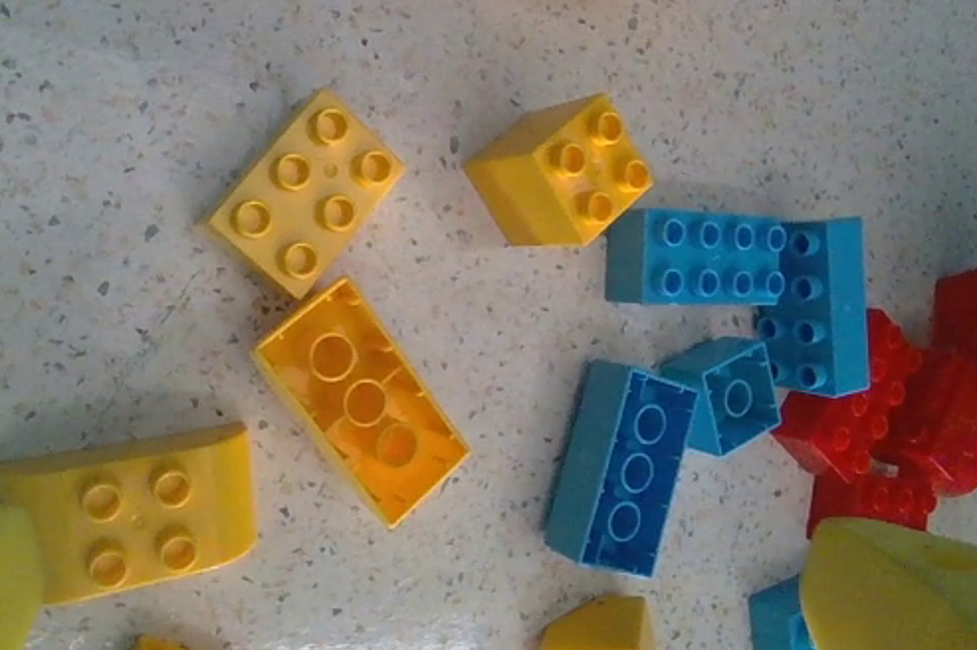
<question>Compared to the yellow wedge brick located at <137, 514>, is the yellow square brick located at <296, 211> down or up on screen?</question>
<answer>up</answer>
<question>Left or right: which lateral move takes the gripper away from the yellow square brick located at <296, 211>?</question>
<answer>right</answer>
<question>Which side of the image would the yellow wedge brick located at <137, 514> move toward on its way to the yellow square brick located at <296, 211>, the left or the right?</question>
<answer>right</answer>
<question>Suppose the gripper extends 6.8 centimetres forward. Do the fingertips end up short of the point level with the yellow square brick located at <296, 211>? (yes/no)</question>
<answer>Yes</answer>
